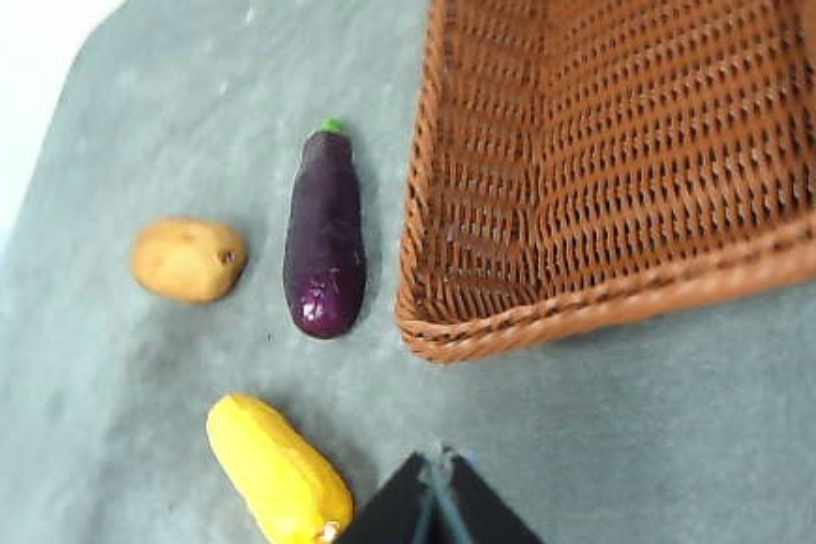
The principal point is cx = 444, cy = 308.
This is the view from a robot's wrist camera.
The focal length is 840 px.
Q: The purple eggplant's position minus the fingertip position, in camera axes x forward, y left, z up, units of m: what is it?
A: 0.320, 0.065, 0.057
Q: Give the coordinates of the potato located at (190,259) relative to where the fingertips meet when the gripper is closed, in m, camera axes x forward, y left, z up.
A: 0.402, 0.161, 0.057
